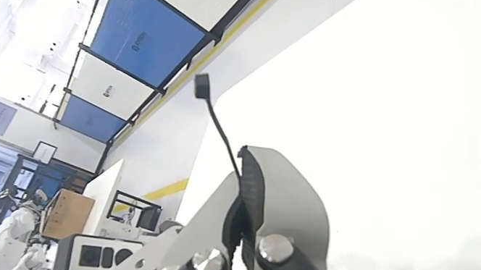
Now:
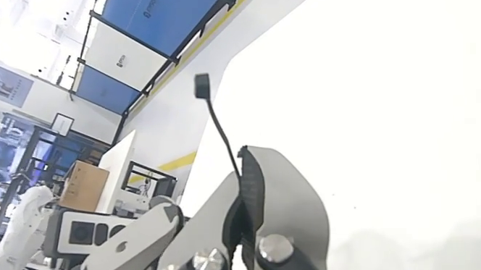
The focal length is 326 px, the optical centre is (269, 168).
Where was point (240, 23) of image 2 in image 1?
[226, 58]
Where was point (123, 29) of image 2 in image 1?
[111, 61]
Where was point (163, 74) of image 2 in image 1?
[149, 104]
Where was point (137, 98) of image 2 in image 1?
[123, 127]
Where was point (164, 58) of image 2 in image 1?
[151, 89]
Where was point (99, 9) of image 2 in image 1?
[88, 42]
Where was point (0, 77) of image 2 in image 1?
out of view
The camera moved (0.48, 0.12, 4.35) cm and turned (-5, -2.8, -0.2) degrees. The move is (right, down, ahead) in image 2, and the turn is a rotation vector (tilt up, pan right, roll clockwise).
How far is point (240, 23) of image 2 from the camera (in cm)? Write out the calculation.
Same point in image 1: (226, 58)
Lens distortion: small
Corrected for the turn = (226, 58) rotated by (5, 2.8, 0.2) degrees = (241, 26)
Parallax in y = 26 − 23 = 3 px, too small to triangulate
Depth ≈ 258.6 cm
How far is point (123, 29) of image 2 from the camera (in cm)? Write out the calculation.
Same point in image 1: (111, 61)
Lens distortion: small
Corrected for the turn = (111, 61) rotated by (5, 2.8, 0.2) degrees = (126, 31)
Parallax in x = 126 − 123 = 3 px, too small to triangulate
Depth ≈ 332.3 cm
